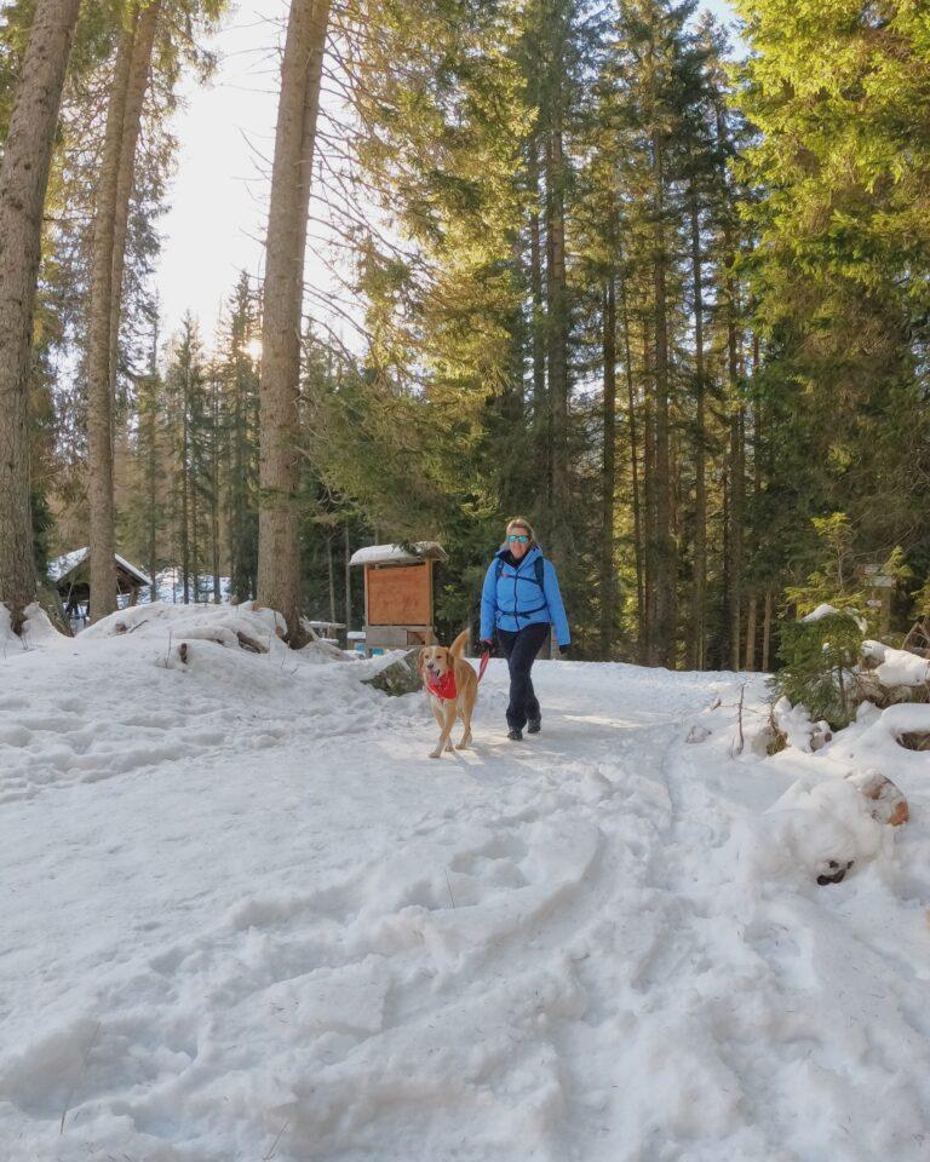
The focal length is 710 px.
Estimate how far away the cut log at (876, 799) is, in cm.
323.4
